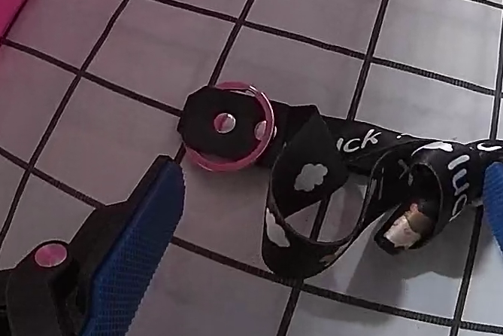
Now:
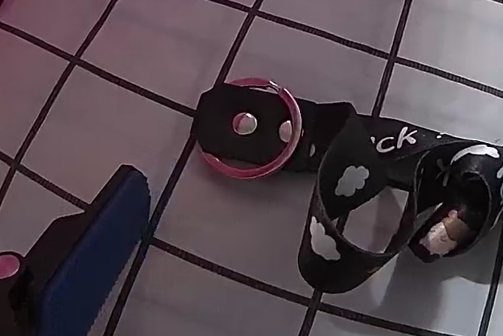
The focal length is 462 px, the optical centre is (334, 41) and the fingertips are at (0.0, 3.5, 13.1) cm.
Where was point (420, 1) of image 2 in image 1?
[395, 4]
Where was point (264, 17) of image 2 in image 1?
[249, 26]
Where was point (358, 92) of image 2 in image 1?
[337, 91]
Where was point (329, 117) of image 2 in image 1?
[298, 118]
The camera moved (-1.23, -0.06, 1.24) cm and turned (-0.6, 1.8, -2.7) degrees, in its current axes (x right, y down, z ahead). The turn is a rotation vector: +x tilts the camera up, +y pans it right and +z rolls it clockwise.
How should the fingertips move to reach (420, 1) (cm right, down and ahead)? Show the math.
Same point in image 1: (395, 4)
Lens distortion: small
With the camera's turn undone = (395, 4) rotated by (0.6, -1.8, 2.7) degrees = (382, 2)
Disparity in x = 382 - 420 = -38 px
Pixels from centre = 382 - 334 = 48 px
Depth = (focal length * move right - pixels from centre * move ahead) / disparity = (462 * (-1.23) - 48 * 1.24) / (-38) = (-568.26 - 59.52) / (-38) = -627.78 / (-38) = 16.5 cm
Right of the camera = (x - centre x) * depth / focal length = (420 - 334) * 16.5 / 462 = 3.1 cm
Down from the camera = (y - centre y) * depth / focal length = (1 - 41) * 16.5 / 462 = -1.4 cm
Offset = (right, down, depth) - fingertips = (3.1, -1.4, 16.5) - (0.0, 3.5, 13.1) = (3.1, -4.9, 3.4) cm
Is that point where the fingertips would close? no
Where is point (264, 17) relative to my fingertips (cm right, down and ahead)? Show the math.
Same point in image 1: (249, 26)
Lens distortion: small
With the camera's turn undone = (249, 26) rotated by (0.6, -1.8, 2.7) degrees = (235, 17)
Disparity in x = 235 - 264 = -29 px
Pixels from centre = 235 - 334 = -99 px
Depth = (focal length * move right - pixels from centre * move ahead) / disparity = (462 * (-1.23) - (-99) * 1.24) / (-29) = (-568.26 - (-122.76)) / (-29) = -445.5 / (-29) = 15.4 cm
Right of the camera = (x - centre x) * depth / focal length = (264 - 334) * 15.4 / 462 = -2.3 cm
Down from the camera = (y - centre y) * depth / focal length = (17 - 41) * 15.4 / 462 = -0.8 cm
Offset = (right, down, depth) - fingertips = (-2.3, -0.8, 15.4) - (0.0, 3.5, 13.1) = (-2.3, -4.3, 2.3) cm
Is that point where the fingertips would close? no
